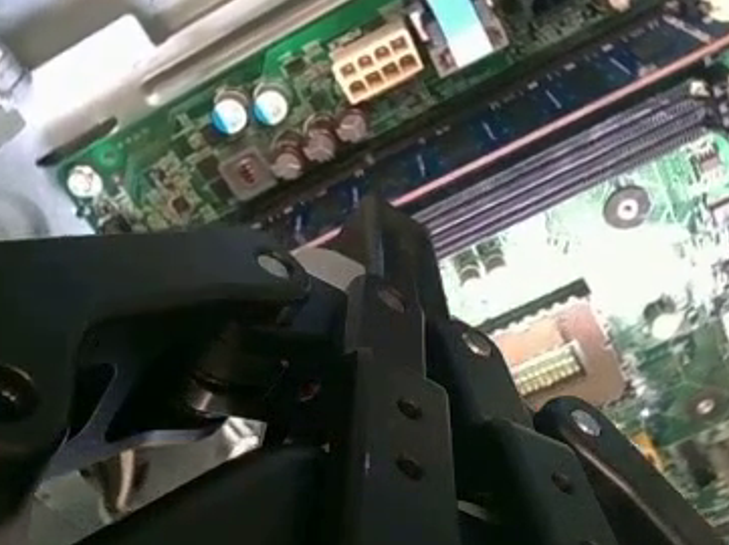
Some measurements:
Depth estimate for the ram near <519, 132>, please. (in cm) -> Approximately 16.3 cm
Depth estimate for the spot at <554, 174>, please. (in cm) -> Approximately 19.7 cm
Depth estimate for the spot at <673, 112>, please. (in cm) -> Approximately 18.9 cm
